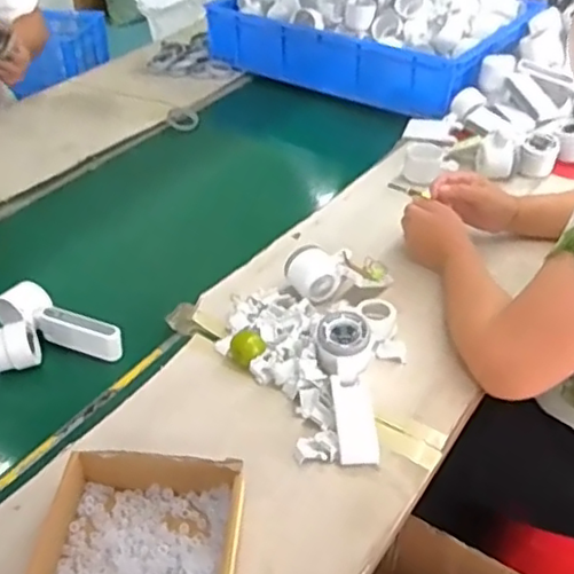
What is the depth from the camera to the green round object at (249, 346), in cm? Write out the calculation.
Edges: (259, 333), (231, 361)
Real span parallel to the image plane ≈ 4.5 cm
Span in the image = √((259 − 231)² + (361 − 333)²) = 40 px
Focal length ≈ 690 px
Depth = focal length × real span / span in the image = 690 × 4.5 / 40 = 77.6 cm
